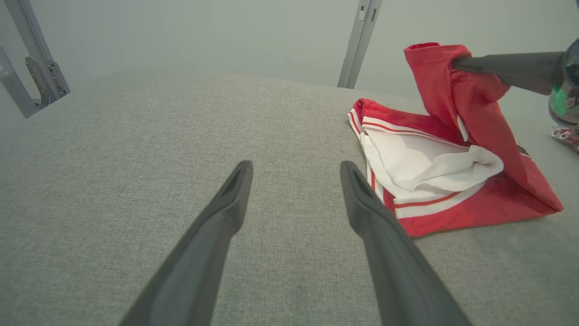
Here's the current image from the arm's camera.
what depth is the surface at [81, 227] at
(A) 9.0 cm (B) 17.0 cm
(B)
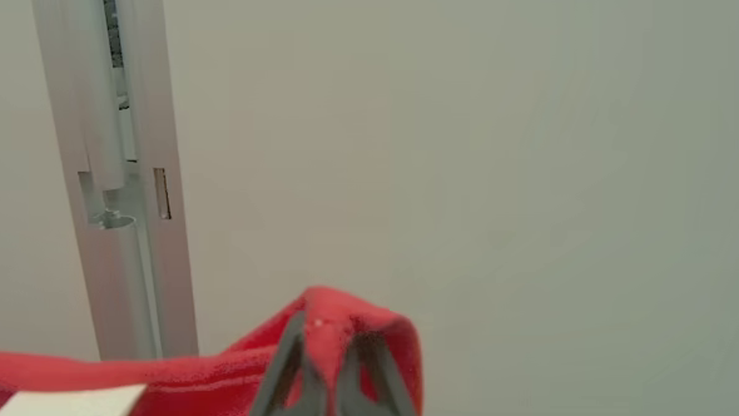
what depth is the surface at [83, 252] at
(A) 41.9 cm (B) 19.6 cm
(A)
